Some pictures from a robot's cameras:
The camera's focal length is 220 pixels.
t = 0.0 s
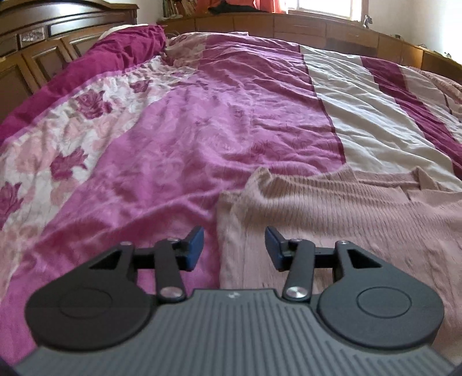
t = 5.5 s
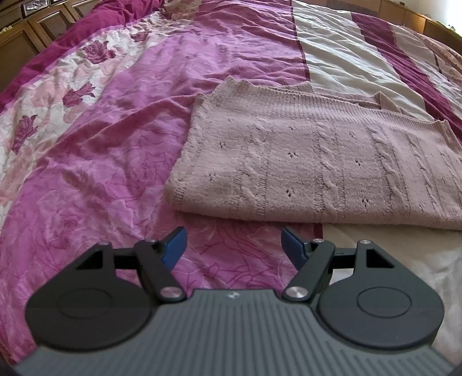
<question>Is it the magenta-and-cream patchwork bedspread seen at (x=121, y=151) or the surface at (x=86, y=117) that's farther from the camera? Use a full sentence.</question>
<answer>Seen from the camera, of the magenta-and-cream patchwork bedspread seen at (x=121, y=151) and the surface at (x=86, y=117) the further one is the surface at (x=86, y=117).</answer>
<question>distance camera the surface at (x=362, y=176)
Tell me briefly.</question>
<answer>The depth at the surface at (x=362, y=176) is 20.5 cm.</answer>
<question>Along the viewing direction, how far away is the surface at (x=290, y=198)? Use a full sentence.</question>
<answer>Along the camera's viewing axis, the surface at (x=290, y=198) is 19.3 cm out.</answer>
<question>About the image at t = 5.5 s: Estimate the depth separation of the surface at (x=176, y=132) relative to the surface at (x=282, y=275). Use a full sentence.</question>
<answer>Behind the surface at (x=282, y=275), at a greater camera distance, sits the surface at (x=176, y=132), by 11.0 cm.</answer>
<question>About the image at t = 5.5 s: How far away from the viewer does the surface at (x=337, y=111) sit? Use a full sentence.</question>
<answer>The camera is separated from the surface at (x=337, y=111) by 29.4 cm.</answer>
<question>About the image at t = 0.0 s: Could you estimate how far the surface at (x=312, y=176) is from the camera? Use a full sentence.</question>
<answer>The z-distance from the camera to the surface at (x=312, y=176) is 28.1 cm.</answer>
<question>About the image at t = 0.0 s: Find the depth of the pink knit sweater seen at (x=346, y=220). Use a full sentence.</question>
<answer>The depth of the pink knit sweater seen at (x=346, y=220) is 22.7 cm.</answer>
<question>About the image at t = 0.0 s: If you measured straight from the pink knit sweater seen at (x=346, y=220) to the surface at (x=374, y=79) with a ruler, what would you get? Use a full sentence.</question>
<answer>In the real scene, the pink knit sweater seen at (x=346, y=220) and the surface at (x=374, y=79) are separated by 73.4 cm, point to point.</answer>
